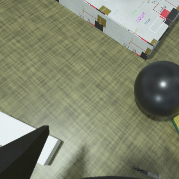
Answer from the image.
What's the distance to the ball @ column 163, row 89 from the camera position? It's 6.9in away.
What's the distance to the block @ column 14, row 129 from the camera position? It's 8.0in away.
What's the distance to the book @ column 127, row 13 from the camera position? It's 9.6in away.
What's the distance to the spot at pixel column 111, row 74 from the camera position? It's 9.8in away.
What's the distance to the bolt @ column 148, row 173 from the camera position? It's 7.8in away.
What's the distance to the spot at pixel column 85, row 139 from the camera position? It's 8.6in away.
